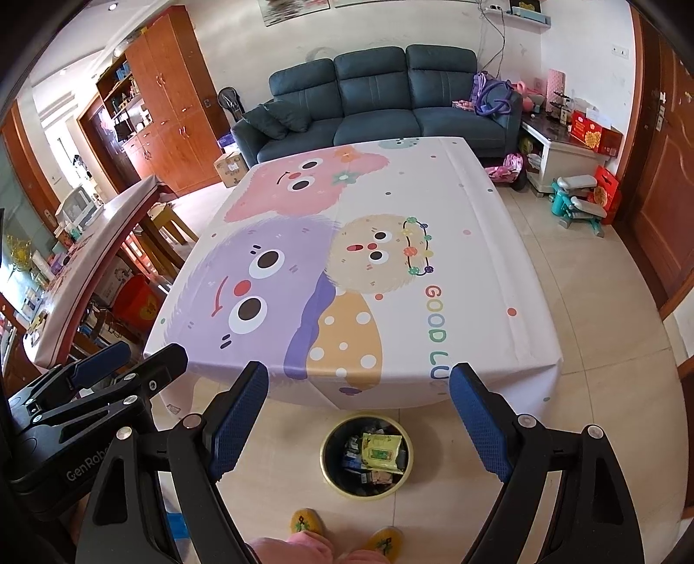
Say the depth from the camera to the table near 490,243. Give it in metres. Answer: Around 0.358 metres
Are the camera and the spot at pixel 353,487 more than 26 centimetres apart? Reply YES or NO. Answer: YES
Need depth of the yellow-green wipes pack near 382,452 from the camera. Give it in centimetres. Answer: Around 61.3 centimetres
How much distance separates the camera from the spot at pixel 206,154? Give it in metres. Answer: Around 2.145 metres
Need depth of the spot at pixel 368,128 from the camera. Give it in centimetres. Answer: Around 153.6 centimetres
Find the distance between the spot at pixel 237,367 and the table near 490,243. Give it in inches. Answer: Around 15.7 inches
